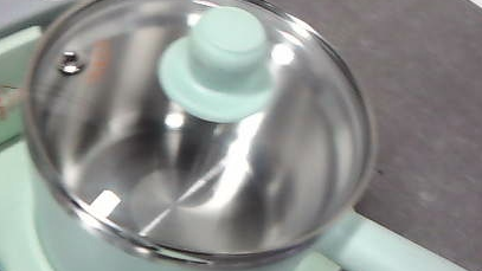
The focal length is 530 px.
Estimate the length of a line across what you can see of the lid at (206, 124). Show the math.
Real size ≈ 15.4 cm
Opposite edges: (27, 97), (372, 149)
Size in the image = √((372 - 27)² + (149 - 97)²) = 349 px
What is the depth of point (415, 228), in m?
0.41
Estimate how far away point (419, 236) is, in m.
0.41
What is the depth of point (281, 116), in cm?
27.6
